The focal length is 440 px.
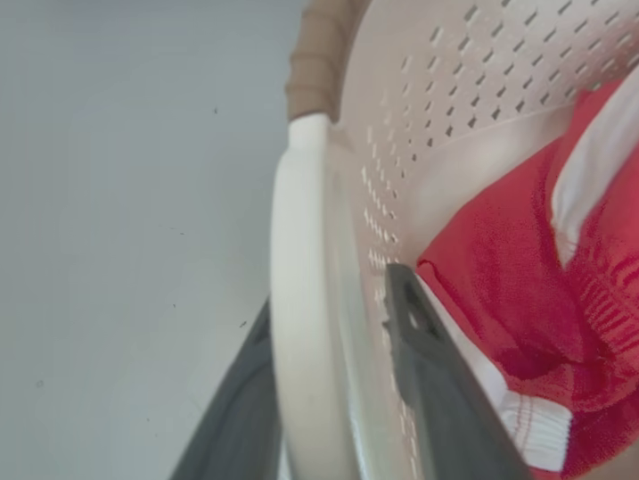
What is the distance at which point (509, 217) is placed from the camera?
0.517 feet

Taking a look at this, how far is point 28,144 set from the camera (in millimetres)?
255

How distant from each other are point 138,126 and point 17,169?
7.4 centimetres

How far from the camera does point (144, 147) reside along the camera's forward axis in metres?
0.248

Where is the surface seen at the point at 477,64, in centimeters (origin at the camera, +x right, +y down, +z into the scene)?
(5.4, -6.0, 14.5)

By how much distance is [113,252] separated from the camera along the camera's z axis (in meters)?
0.248

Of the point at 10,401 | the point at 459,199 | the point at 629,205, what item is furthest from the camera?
the point at 10,401

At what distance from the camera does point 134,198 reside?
0.812 ft

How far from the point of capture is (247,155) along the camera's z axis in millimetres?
240

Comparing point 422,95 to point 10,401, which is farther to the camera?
point 10,401

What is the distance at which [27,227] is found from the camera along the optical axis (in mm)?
254

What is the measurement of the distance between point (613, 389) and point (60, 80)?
30.3 cm

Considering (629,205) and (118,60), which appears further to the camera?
(118,60)

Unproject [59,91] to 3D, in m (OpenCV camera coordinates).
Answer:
(-0.145, -0.083, 0.252)

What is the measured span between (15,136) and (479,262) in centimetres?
25.9

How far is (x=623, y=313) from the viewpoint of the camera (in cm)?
12.6

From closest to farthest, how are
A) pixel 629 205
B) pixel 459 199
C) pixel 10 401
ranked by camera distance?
1. pixel 629 205
2. pixel 459 199
3. pixel 10 401

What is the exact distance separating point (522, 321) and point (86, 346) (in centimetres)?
22.5

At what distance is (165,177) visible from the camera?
246 millimetres

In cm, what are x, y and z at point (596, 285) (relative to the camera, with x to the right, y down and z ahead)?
(8.9, 1.4, 13.1)

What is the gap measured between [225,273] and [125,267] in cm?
5.6

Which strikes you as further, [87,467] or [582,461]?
[87,467]

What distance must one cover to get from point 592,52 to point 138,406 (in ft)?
0.890
